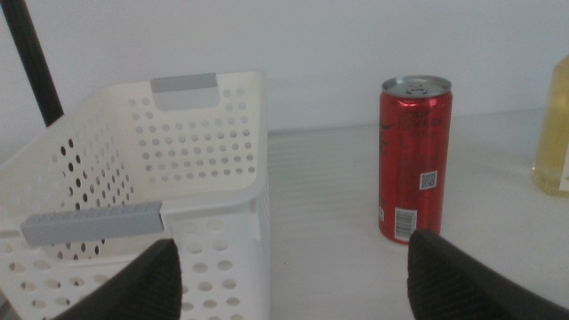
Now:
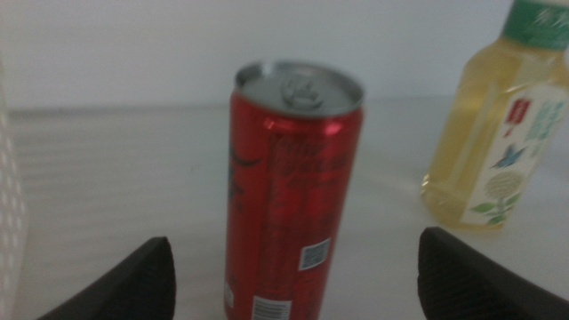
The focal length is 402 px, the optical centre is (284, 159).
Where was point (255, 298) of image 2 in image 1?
[396, 209]
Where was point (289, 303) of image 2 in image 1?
[415, 212]
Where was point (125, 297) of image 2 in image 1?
on the gripper
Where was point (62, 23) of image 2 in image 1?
[267, 74]
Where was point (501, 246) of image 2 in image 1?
out of view
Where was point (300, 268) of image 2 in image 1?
[420, 188]
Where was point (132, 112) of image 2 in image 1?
[309, 128]
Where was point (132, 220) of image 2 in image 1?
[317, 186]
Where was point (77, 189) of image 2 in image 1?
[283, 171]
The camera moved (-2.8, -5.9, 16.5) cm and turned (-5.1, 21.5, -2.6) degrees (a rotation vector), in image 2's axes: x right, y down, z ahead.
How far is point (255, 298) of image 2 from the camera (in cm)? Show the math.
Same point in image 1: (396, 209)
Lens distortion: small
With the camera's turn undone = (396, 209) rotated by (5.1, -21.5, 2.6) degrees = (240, 173)
Shift in y = 173 - 298 = -125 px
Pixels from centre = 173 - 159 = 14 px
Depth = (focal length · move down - pixels from centre · move ahead) / shift = (402 · (-5.9) - 14 · 16.5) / (-125) = (-2371.8 - 231) / (-125) = -2602.8 / (-125) = 20.8 cm
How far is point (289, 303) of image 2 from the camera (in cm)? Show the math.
Same point in image 1: (415, 212)
Lens distortion: small
With the camera's turn undone = (415, 212) rotated by (5.1, -21.5, 2.6) degrees = (258, 176)
Shift in y = 176 - 303 = -127 px
Pixels from centre = 176 - 159 = 17 px
Depth = (focal length · move down - pixels from centre · move ahead) / shift = (402 · (-5.9) - 17 · 16.5) / (-127) = (-2371.8 - 280.5) / (-127) = -2652.3 / (-127) = 20.9 cm
